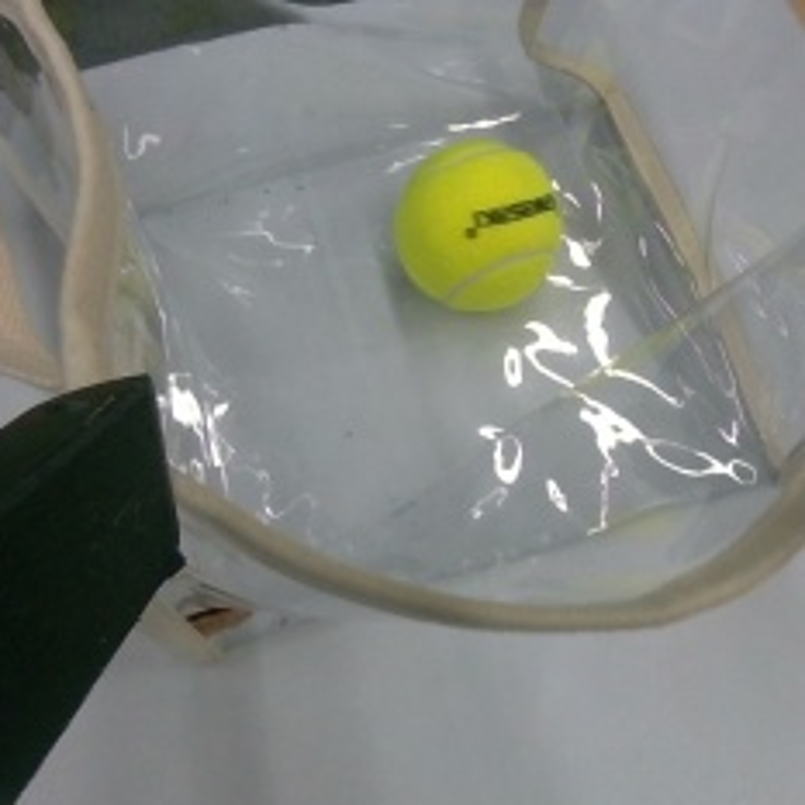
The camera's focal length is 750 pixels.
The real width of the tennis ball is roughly 0.066 m.
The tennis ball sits 0.284 m from the camera.
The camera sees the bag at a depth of 0.309 m.
